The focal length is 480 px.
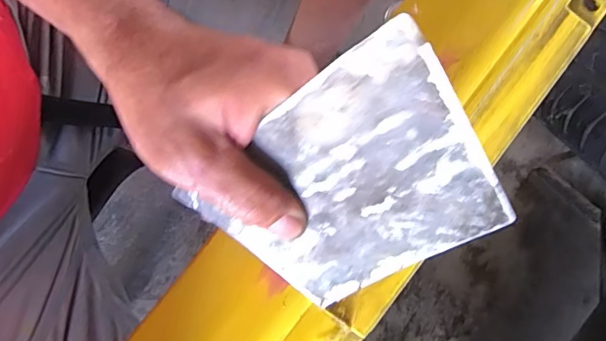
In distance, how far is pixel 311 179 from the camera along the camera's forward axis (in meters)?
0.217

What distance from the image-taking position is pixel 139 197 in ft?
3.139

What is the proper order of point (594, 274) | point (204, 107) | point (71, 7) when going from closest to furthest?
point (204, 107) < point (71, 7) < point (594, 274)

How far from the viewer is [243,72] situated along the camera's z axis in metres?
0.196

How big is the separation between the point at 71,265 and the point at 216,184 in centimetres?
32.4

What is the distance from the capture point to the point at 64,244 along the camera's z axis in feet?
1.516

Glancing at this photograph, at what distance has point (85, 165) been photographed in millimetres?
480

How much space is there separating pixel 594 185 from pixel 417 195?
96.5cm

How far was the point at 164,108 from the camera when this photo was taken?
0.203m

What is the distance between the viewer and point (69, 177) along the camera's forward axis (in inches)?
18.27

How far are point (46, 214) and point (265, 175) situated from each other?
0.321 metres

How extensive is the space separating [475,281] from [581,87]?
1.760 feet

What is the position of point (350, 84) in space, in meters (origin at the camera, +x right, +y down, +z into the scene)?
(0.018, -0.032, 0.181)

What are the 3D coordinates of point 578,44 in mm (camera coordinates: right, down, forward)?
(171, -78, 290)

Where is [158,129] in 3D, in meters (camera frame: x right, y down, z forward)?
(-0.059, -0.017, 0.204)

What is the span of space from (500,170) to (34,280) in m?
0.861

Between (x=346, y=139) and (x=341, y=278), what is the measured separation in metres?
0.083

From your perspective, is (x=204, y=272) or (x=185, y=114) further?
(x=204, y=272)

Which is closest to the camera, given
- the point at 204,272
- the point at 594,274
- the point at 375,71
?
the point at 375,71

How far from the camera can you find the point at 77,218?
48.2cm

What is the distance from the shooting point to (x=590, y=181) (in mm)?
980

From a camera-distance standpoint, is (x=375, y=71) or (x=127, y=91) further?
(x=127, y=91)

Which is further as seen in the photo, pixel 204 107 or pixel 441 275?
pixel 441 275
